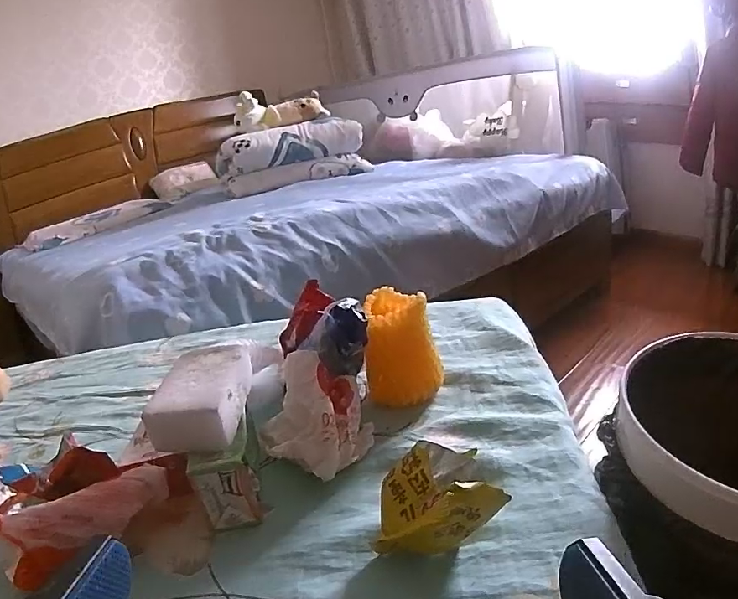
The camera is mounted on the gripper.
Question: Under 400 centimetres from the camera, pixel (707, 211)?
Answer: yes

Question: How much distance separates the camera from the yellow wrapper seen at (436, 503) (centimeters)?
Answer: 21.0 centimetres

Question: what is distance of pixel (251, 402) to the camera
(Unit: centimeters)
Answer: 30.3 centimetres

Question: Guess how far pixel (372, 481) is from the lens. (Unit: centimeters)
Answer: 29.6 centimetres

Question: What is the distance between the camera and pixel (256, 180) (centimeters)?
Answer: 200.6 centimetres

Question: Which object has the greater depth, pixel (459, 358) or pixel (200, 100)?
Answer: pixel (200, 100)

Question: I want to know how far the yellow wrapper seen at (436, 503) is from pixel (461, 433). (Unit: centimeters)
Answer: 12.4 centimetres

